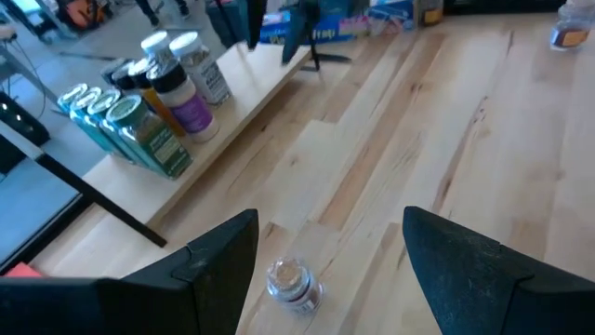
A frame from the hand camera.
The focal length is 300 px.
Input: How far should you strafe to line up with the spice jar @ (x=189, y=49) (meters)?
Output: 0.164 meters left
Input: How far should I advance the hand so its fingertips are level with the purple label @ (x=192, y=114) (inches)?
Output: approx. 12.1 inches
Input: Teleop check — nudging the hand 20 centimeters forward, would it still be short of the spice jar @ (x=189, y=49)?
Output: yep
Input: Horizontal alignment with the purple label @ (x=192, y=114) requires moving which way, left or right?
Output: left
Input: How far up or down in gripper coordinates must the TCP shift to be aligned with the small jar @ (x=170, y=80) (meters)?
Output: 0.033 meters up
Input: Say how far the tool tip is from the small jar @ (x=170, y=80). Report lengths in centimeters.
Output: approx. 33.5 centimeters
